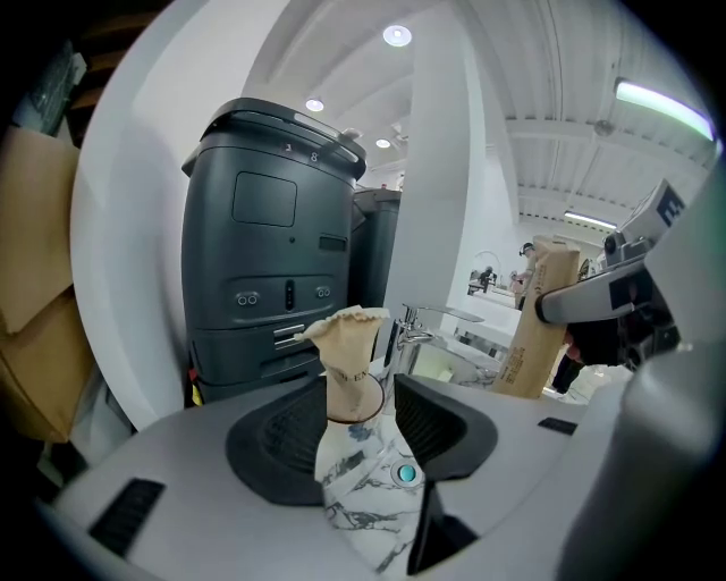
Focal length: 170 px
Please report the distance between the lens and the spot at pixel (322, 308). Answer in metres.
0.566 m.
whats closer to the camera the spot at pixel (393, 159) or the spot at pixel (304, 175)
The spot at pixel (304, 175).
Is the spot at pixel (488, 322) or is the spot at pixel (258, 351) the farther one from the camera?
The spot at pixel (488, 322).
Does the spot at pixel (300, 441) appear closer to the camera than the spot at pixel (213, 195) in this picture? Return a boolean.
True
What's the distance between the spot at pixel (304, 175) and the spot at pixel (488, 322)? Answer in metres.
0.879 m.
